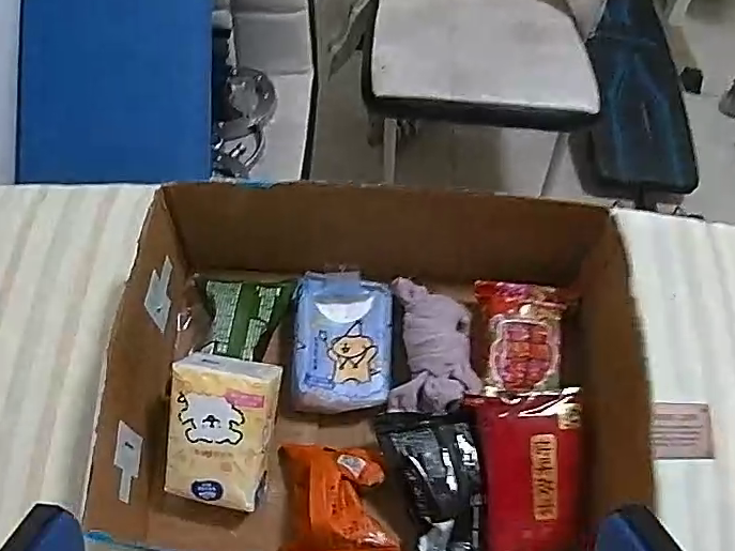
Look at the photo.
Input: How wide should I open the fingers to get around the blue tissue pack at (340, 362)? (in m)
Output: roughly 0.07 m
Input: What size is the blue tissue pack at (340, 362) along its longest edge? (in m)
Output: Probably 0.11 m.
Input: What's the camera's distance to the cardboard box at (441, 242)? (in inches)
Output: 19 in from the camera.
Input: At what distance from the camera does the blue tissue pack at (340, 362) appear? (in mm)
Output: Close to 476 mm.
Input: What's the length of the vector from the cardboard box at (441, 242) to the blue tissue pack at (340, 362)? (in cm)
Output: I'd say 12 cm.
